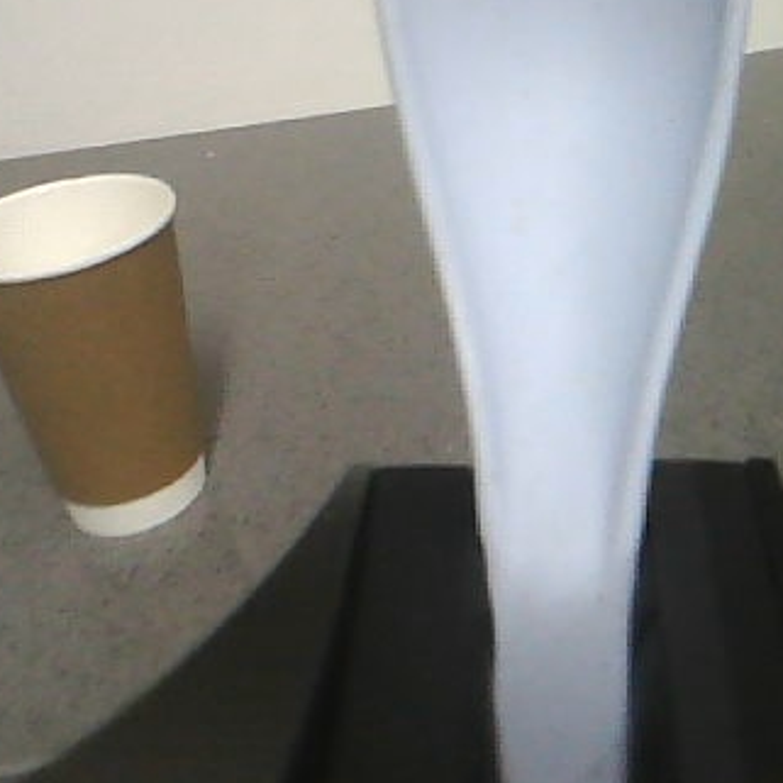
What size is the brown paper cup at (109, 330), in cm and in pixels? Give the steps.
True size ~ 14.6 cm
Endpoints: (36, 187), (195, 498)
Size in the image = sqrt((195 - 36)**2 + (498 - 187)**2) = 349 px
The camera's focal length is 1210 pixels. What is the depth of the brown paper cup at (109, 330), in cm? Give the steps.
Distance from the camera = focal length * true size / size in the image = 1210 * 14.6 / 349 = 50.6 cm
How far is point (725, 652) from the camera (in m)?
0.088
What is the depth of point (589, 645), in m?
0.100
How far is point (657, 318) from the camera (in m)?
0.112
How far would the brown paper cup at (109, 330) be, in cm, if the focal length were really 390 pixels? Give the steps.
Distance from the camera = focal length * true size / size in the image = 390 * 14.6 / 349 = 16.3 cm
